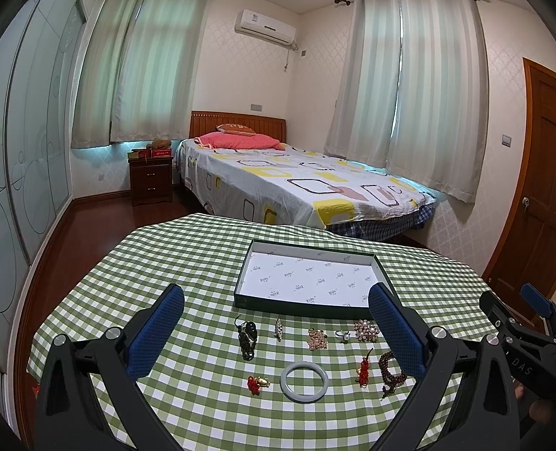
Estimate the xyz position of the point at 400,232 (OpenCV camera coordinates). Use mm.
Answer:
(820, 46, 1340)

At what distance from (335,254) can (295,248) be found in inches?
4.19

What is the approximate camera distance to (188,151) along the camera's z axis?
1.923 metres

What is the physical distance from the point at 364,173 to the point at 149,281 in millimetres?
1733

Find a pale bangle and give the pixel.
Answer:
(303,380)

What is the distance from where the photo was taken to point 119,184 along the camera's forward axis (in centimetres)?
200.2

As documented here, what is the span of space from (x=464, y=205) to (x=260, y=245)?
1771 mm

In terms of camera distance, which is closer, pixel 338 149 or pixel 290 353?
pixel 290 353

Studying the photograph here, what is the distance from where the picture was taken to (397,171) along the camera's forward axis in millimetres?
1773

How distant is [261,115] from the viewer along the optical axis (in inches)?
109.02

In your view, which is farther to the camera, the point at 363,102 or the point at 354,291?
the point at 363,102

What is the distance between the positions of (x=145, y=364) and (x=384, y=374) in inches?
13.90

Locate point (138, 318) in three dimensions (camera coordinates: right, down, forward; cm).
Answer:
(-5.9, 4.0, 7.5)

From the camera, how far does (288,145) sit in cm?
303.0

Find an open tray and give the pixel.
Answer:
(242, 278)

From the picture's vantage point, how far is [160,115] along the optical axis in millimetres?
1943

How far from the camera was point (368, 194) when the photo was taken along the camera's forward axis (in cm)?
114.3

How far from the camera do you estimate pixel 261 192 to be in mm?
997

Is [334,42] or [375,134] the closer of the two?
[375,134]
